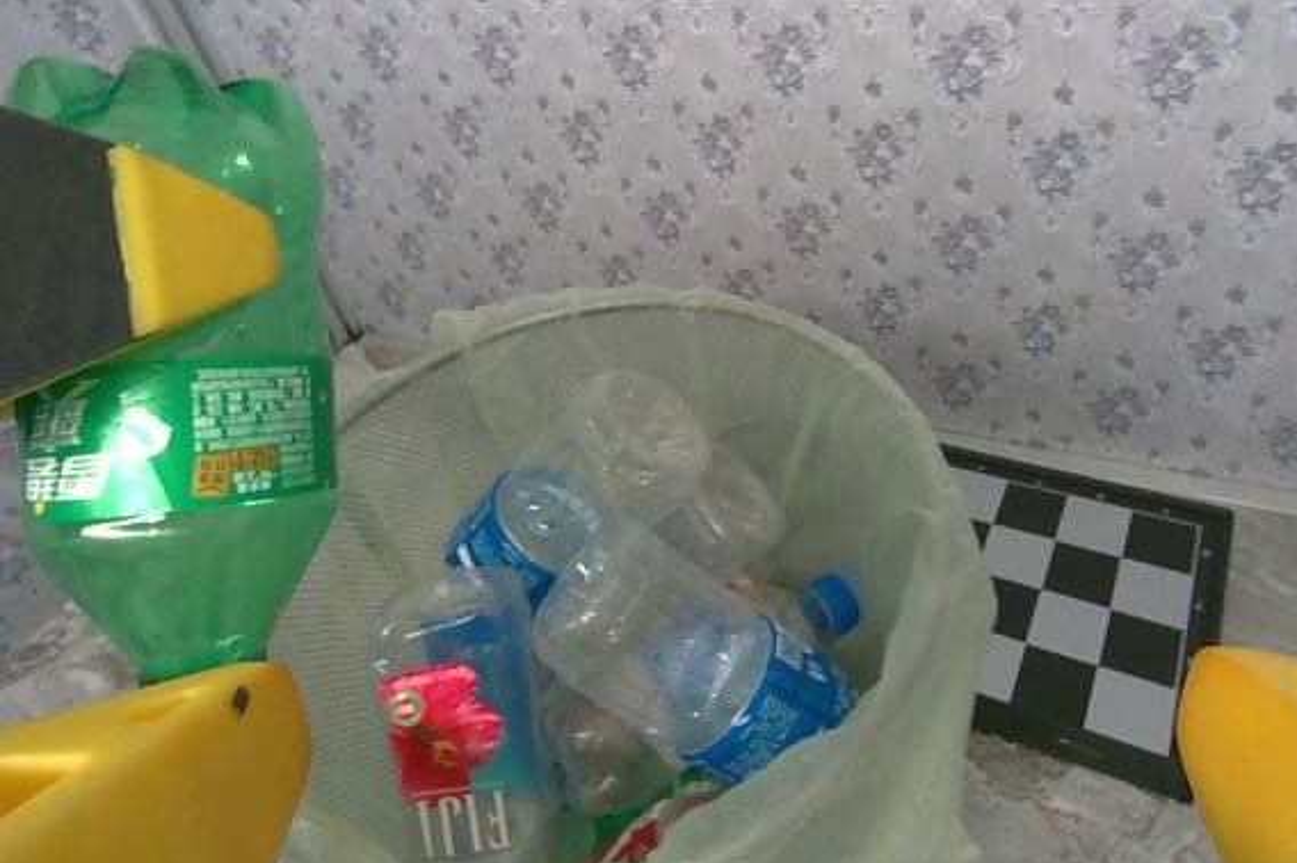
- Would the red flower label at pixel 444,731 make it through a 17 mm-wide passage?
- No
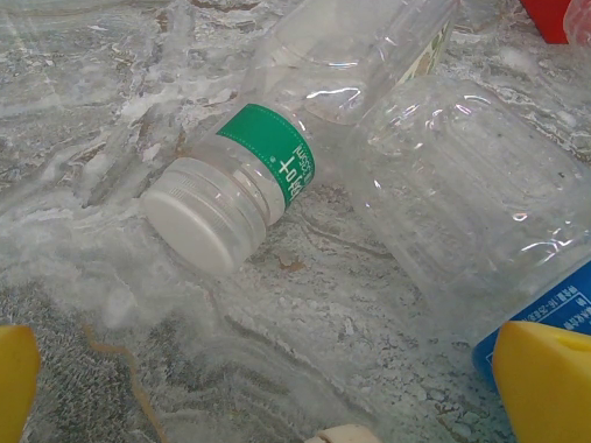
- Would the white cap at pixel 199,210 make it through a 56 mm-wide passage?
- Yes
